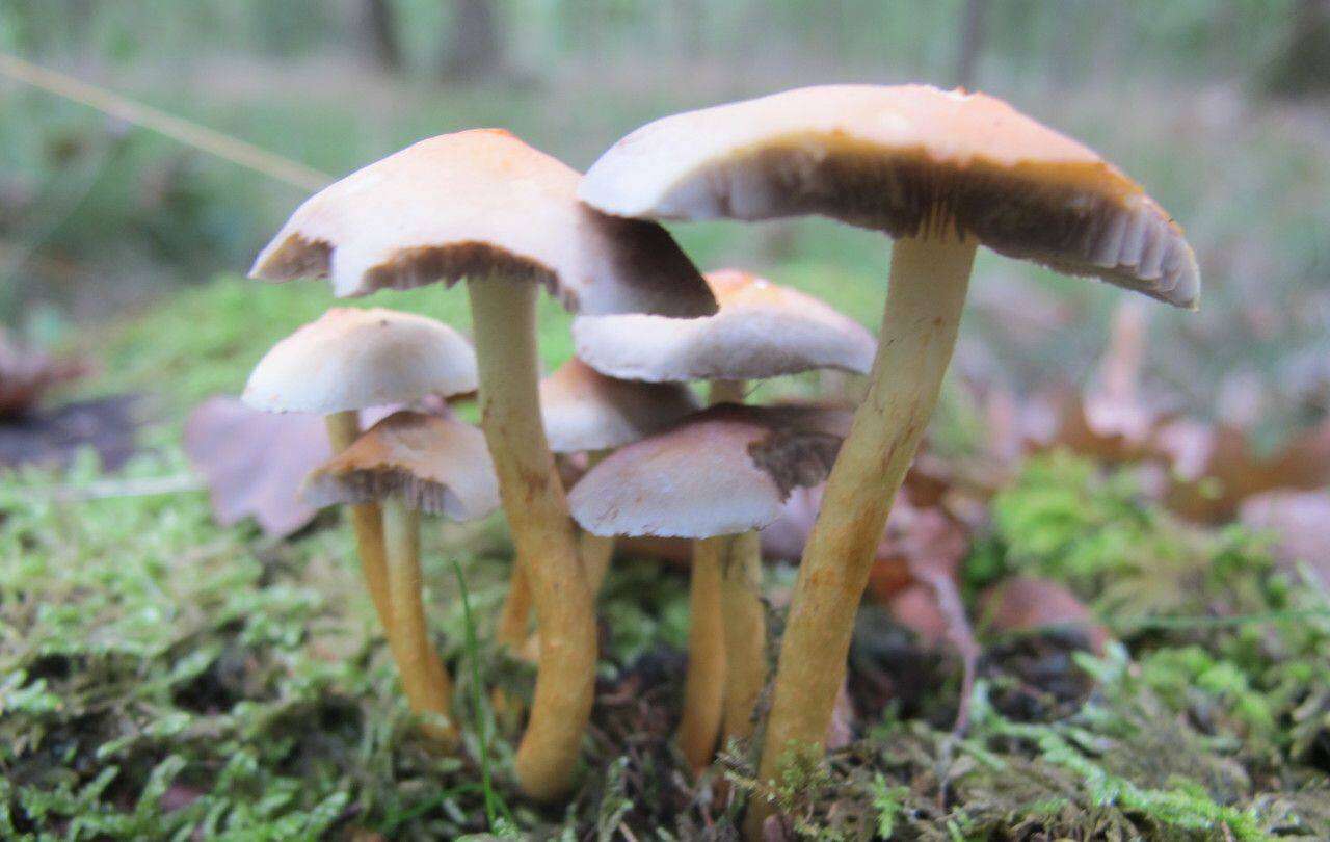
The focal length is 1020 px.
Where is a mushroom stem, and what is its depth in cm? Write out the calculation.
Location: (863, 496)
Edge pixels: (751, 837), (949, 231)
Size in the image = √((949 - 751)² + (837 - 231)²) = 638 px
Physical size ≈ 5.7 cm
Distance from the camera = focal length · physical size / size in the image = 1020 · 5.7 / 638 = 9.1 cm
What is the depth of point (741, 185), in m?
0.072
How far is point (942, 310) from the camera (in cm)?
8.7
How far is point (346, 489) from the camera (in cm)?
10.3
